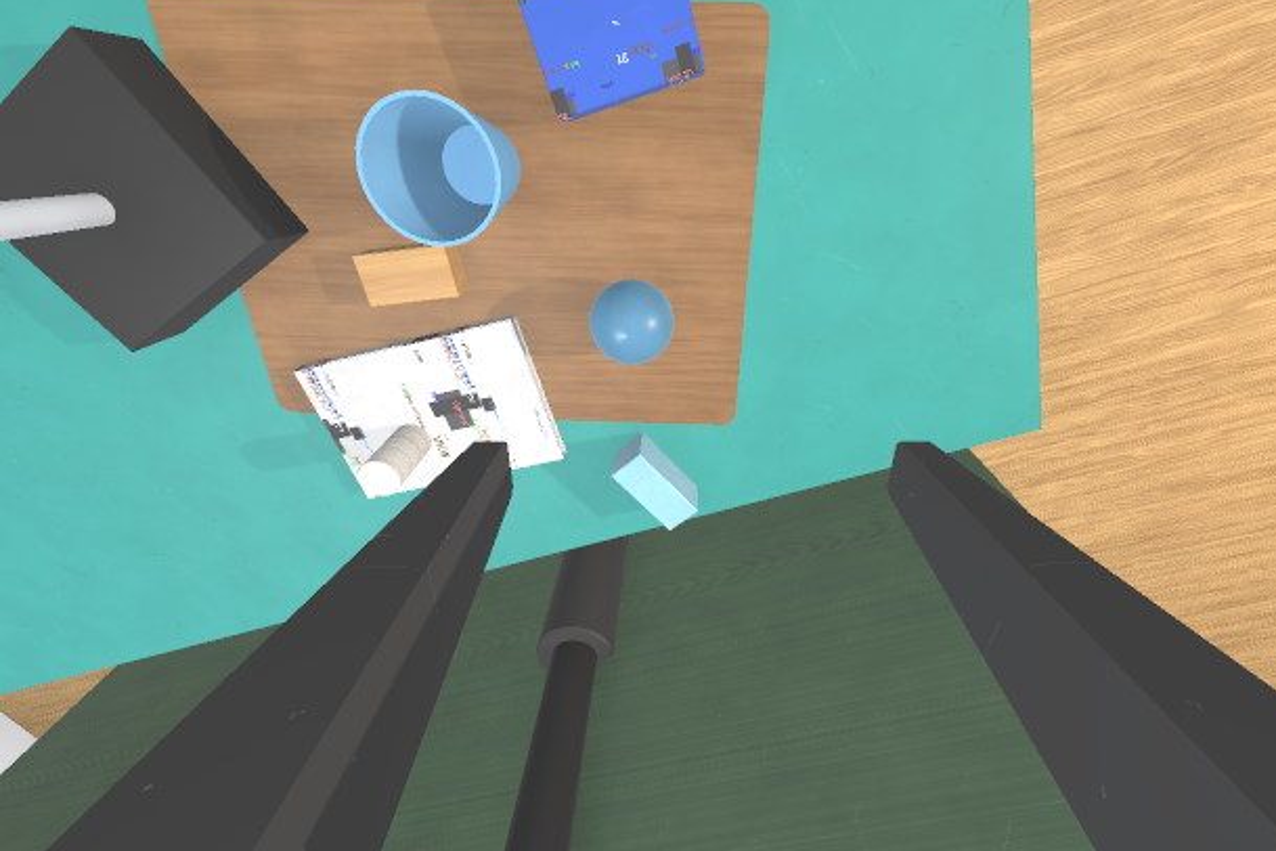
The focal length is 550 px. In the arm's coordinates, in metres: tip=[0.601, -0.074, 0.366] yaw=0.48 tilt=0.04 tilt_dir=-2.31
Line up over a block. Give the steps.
Block: pixel (654, 481)
Spot straight below the gripper: (685, 229)
Offset right in the picture ≈ -0.023 m
Offset up in the picture ≈ -0.211 m
Picture right, in the arm's axes = (cos(yaw), sin(yaw)) = (cos(0.48), sin(0.48)) = (0.887, 0.462)
Picture up, in the arm's axes = (-sin(yaw), cos(yaw)) = (-0.462, 0.887)
Move = offset right × picture right + offset up × picture up = -0.023 × (0.887, 0.462) + (-0.211) × (-0.462, 0.887) = (0.077, -0.198) m
New position = tip + move = (0.601, -0.074) + (0.077, -0.198) = (0.678, -0.272) m
Distance to move = √(0.077² + (-0.198)²) = 0.212 m
Lined up already (within 0.02 m)? 0.212 ≥ 0.02, so no
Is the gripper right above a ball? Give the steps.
Ball: pixel (631, 321)
Spot straight below the gripper: (685, 229)
Offset right in the picture ≈ -0.039 m
Offset up in the picture ≈ -0.056 m
Picture right, in the arm's axes = (cos(yaw), sin(yaw)) = (cos(0.48), sin(0.48)) = (0.887, 0.462)
Picture up, in the arm's axes = (-sin(yaw), cos(yaw)) = (-0.462, 0.887)
Move = offset right × picture right + offset up × picture up = -0.039 × (0.887, 0.462) + (-0.056) × (-0.462, 0.887) = (-0.009, -0.068) m
New position = tip + move = (0.601, -0.074) + (-0.009, -0.068) = (0.592, -0.142) m
Distance to move = √((-0.009)² + (-0.068)²) = 0.069 m
Lined up (within 0.02 m)? 0.069 ≥ 0.02, so no
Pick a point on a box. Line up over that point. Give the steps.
Box: pixel (612, 26)
Spot straight below the gripper: (685, 229)
Offset right in the picture ≈ -0.049 m
Offset up in the picture ≈ 0.126 m
Picture right, in the arm's axes = (cos(yaw), sin(yaw)) = (cos(0.48), sin(0.48)) = (0.887, 0.462)
Picture up, in the arm's axes = (-sin(yaw), cos(yaw)) = (-0.462, 0.887)
Move = offset right × picture right + offset up × picture up = -0.049 × (0.887, 0.462) + 0.126 × (-0.462, 0.887) = (-0.102, 0.089) m
New position = tip + move = (0.601, -0.074) + (-0.102, 0.089) = (0.499, 0.015) m
Distance to move = √((-0.102)² + 0.089²) = 0.135 m
Lined up already (within 0.02 m)? 0.135 ≥ 0.02, so no
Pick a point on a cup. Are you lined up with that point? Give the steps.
Cup: pixel (434, 166)
Spot straight below the gripper: (685, 229)
Offset right in the picture ≈ -0.186 m
Offset up in the picture ≈ 0.043 m
Picture right, in the arm's axes = (cos(yaw), sin(yaw)) = (cos(0.48), sin(0.48)) = (0.887, 0.462)
Picture up, in the arm's axes = (-sin(yaw), cos(yaw)) = (-0.462, 0.887)
Move = offset right × picture right + offset up × picture up = -0.186 × (0.887, 0.462) + 0.043 × (-0.462, 0.887) = (-0.185, -0.048) m
New position = tip + move = (0.601, -0.074) + (-0.185, -0.048) = (0.416, -0.122) m
Distance to move = √((-0.185)² + (-0.048)²) = 0.191 m
Lined up (within 0.02 m)? 0.191 ≥ 0.02, so no
